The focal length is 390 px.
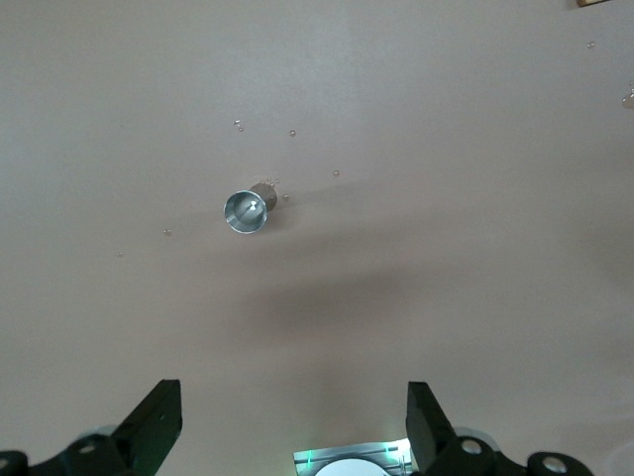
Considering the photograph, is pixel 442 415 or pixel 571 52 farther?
pixel 571 52

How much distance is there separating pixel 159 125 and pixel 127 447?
0.48 m

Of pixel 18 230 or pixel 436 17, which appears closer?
pixel 436 17

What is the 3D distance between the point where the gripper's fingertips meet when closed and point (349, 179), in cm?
39.7

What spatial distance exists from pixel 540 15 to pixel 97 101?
1.905 ft

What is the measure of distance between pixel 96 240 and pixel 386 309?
439 millimetres

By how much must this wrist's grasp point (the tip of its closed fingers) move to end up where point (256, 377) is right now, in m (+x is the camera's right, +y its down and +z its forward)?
(-0.092, 0.153, 0.443)

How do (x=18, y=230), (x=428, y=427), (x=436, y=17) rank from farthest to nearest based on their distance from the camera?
(x=18, y=230), (x=436, y=17), (x=428, y=427)

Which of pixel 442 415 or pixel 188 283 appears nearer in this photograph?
pixel 442 415

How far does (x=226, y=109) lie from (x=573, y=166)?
1.564 ft

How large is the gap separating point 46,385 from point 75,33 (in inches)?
20.93

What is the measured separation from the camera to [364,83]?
49.8cm

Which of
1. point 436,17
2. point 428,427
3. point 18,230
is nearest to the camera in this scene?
point 428,427

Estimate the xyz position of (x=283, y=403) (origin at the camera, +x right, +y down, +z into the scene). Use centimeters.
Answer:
(-6.0, 26.1, 61.9)

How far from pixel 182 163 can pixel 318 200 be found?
0.19m

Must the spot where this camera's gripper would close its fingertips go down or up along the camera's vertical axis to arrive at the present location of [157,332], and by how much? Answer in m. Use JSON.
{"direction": "down", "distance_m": 0.078}

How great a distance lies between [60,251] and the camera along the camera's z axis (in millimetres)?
559

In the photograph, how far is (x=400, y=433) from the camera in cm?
63.0

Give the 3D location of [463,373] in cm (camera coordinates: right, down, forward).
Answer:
(22.5, 20.7, 60.1)

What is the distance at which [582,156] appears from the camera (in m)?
0.52

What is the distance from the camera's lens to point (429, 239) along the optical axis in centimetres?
54.9

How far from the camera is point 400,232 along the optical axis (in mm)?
547

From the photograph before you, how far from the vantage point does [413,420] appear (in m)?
0.14

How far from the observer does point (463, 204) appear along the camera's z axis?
1.759ft

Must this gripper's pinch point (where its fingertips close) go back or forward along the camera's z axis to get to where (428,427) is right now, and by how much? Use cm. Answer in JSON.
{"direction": "back", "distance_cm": 4.7}

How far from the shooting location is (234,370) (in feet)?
1.98

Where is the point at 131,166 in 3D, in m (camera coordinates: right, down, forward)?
(-0.262, -0.105, 0.527)
